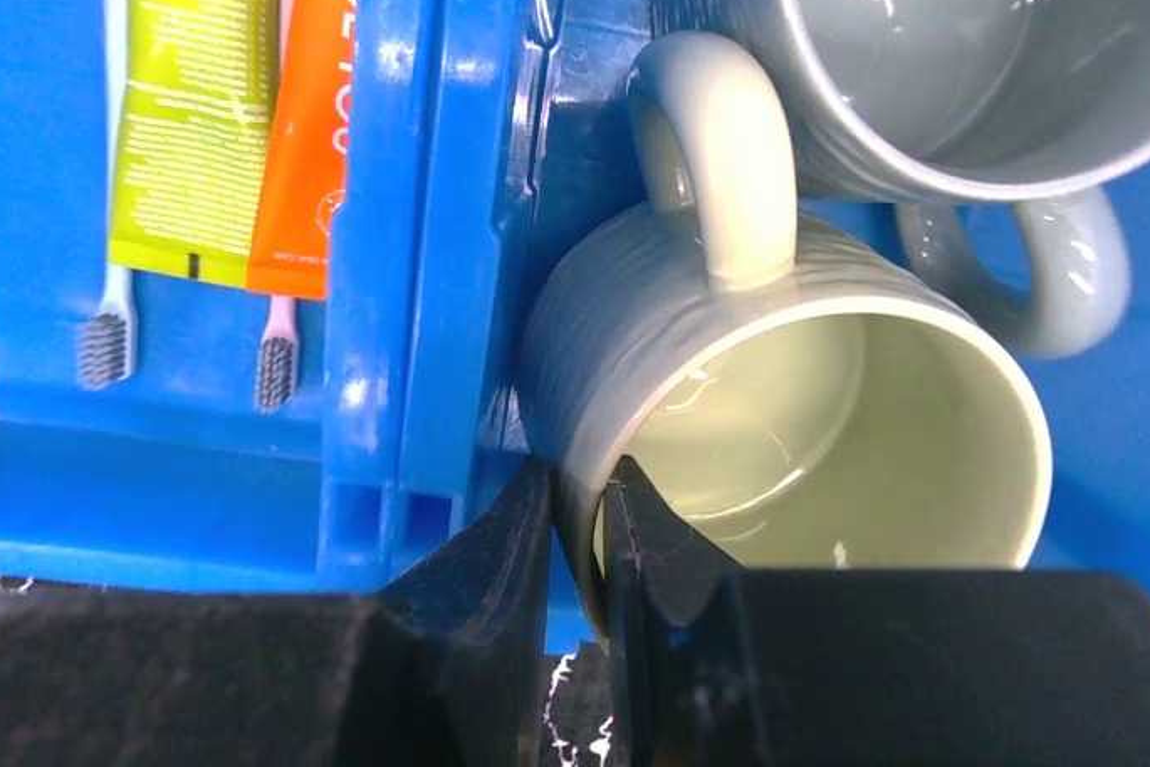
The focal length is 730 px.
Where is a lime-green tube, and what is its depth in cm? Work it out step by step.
Location: (193, 130)
Endpoints: (123, 114), (269, 125)
Size in the image = √((269 − 123)² + (125 − 114)²) = 146 px
Physical size ≈ 3.5 cm
Distance from the camera = focal length × physical size / size in the image = 730 × 3.5 / 146 = 17.5 cm
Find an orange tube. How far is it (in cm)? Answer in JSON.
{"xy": [303, 183], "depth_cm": 18.4}
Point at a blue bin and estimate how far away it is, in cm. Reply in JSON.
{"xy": [125, 485], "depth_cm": 20.0}
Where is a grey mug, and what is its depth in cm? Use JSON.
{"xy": [986, 79], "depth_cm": 19.0}
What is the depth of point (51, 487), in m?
0.194
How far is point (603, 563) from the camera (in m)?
0.135
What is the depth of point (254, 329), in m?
0.211
